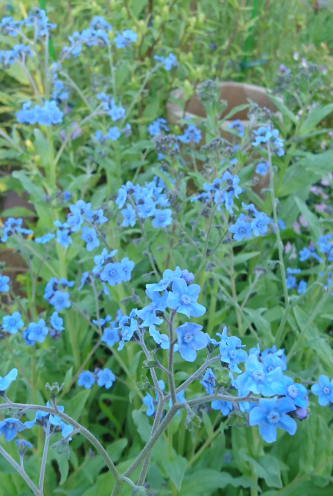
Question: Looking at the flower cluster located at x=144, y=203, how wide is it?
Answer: ~46 mm

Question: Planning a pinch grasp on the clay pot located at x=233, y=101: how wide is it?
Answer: ~161 mm

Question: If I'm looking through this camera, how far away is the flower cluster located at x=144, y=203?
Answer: ~482 mm

